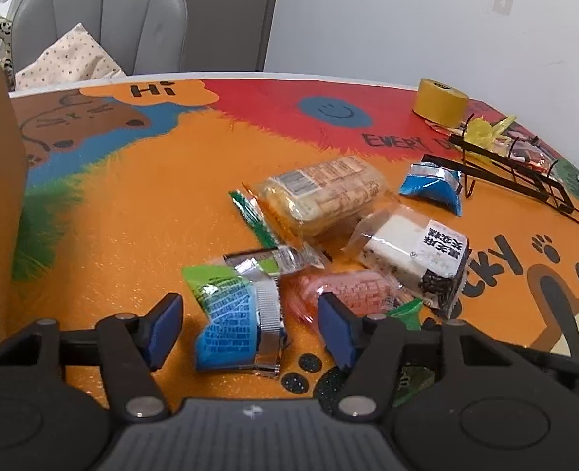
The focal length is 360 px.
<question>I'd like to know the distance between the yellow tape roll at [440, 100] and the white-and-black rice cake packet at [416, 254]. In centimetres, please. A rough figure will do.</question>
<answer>It's about 35 cm.</answer>
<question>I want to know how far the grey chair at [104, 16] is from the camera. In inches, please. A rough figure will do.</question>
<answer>The depth is 29 in.</answer>
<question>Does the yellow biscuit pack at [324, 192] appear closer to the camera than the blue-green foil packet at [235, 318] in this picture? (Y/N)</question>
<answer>N</answer>
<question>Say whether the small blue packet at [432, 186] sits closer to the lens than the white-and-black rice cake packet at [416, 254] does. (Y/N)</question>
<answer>N</answer>
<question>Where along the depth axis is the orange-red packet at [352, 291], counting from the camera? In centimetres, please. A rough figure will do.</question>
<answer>That's 18 cm.</answer>
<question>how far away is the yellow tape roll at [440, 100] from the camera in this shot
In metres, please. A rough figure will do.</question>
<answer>0.46 m.</answer>
